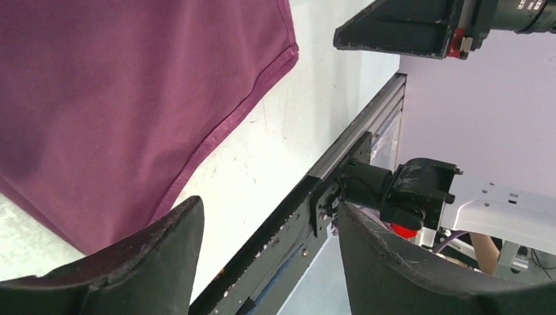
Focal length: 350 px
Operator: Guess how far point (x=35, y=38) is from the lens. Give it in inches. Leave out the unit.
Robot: 5.7
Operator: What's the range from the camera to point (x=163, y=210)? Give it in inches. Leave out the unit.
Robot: 9.0
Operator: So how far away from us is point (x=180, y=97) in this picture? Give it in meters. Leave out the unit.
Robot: 0.223
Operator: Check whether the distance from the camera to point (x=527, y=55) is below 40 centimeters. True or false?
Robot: false
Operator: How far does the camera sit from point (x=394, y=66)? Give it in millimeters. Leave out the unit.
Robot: 630
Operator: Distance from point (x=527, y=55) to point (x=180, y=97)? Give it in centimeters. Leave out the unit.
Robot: 61.9
